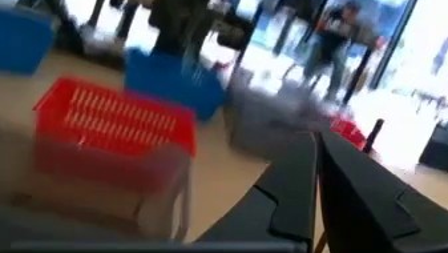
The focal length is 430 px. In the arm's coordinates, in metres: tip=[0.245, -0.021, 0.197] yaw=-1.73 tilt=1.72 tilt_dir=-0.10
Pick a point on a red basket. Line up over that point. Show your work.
Red basket: pixel (93, 119)
Going straight down, the gripper lands: below the picture
Offset right in the picture ≈ -0.167 m
Offset up in the picture ≈ 0.355 m
Picture right, in the arm's axes = (cos(yaw), sin(yaw)) = (cos(-1.73), sin(-1.73)) = (-0.159, -0.987)
Picture up, in the arm's axes = (-sin(yaw), cos(yaw)) = (0.987, -0.159)
Move = offset right · picture right + offset up · picture up = -0.167 · (-0.159, -0.987) + 0.355 · (0.987, -0.159) = (0.377, 0.108) m
Target = tip + move = (0.245, -0.021) + (0.377, 0.108) = (0.622, 0.087) m
Distance to move = √(0.377² + 0.108²) = 0.392 m
Lined up already (within 0.02 m)? 0.392 ≥ 0.02, so no
